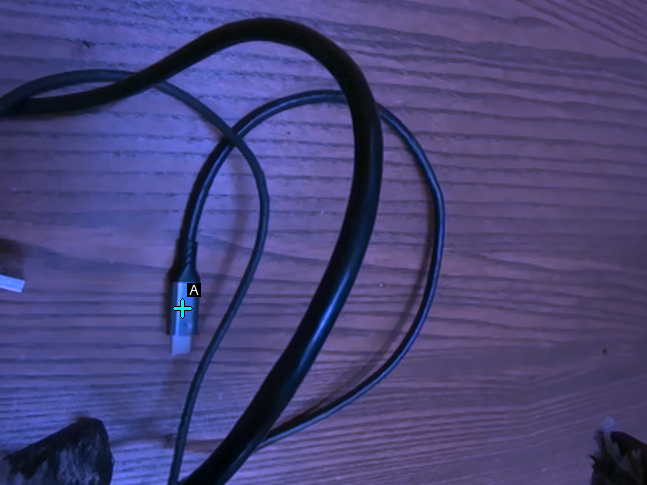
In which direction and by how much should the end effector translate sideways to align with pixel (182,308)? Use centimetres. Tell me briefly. Roughly 6.6 cm left for pixel (182,308).
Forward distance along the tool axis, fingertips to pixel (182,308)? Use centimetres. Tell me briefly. Around 9.1 cm to go.
